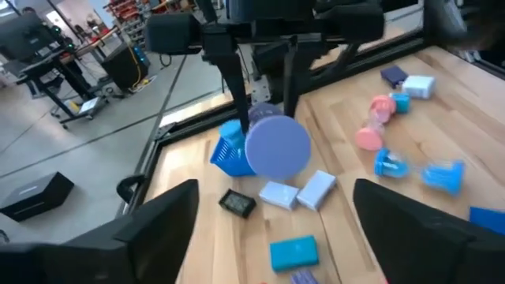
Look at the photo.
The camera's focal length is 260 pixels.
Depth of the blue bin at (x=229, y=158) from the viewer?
51.1 cm
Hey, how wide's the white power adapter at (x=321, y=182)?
3.4 cm
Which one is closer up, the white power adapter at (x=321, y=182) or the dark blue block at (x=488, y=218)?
The dark blue block
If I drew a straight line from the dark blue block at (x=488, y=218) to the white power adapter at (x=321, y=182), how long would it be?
19.7 cm
